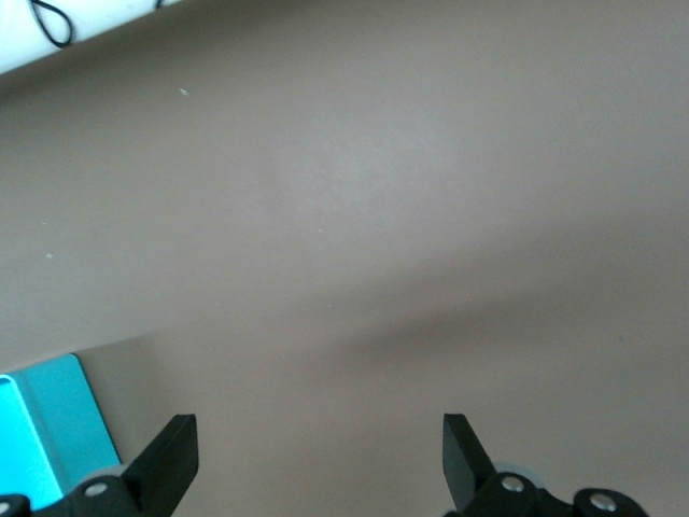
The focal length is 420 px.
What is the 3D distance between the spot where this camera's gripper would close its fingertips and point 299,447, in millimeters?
426

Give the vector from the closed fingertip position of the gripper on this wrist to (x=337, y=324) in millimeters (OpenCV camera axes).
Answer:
(-3, 14, 356)

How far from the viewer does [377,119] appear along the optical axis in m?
0.483

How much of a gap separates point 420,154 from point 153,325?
403mm

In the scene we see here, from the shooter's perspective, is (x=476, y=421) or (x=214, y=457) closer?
(x=476, y=421)

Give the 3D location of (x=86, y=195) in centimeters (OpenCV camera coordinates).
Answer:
(-33.6, -8.7, 53.2)

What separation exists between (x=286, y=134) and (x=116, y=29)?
9.59 inches

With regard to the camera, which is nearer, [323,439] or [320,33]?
[320,33]

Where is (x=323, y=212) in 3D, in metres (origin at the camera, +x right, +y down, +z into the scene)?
(-0.029, -0.061, 0.503)

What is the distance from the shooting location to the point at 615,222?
1.544 feet

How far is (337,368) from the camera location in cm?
52.7

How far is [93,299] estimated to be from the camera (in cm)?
55.0

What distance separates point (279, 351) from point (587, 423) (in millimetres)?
389

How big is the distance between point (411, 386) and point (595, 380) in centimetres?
21.9

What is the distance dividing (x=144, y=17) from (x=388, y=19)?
0.290 metres

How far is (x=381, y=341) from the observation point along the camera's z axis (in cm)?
51.7

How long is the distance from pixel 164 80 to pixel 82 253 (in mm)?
247

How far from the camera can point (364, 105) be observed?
0.482 m

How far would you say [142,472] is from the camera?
11.5 cm

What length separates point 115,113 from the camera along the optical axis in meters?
0.514

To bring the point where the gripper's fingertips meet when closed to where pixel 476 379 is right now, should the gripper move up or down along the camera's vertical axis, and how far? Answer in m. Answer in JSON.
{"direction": "down", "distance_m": 0.081}

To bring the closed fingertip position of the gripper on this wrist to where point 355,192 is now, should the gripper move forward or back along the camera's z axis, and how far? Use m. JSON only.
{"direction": "forward", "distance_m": 0.332}

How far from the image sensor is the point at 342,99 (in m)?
0.484

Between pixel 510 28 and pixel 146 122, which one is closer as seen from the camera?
pixel 510 28

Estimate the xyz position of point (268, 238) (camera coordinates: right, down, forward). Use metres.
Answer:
(-0.098, -0.030, 0.515)
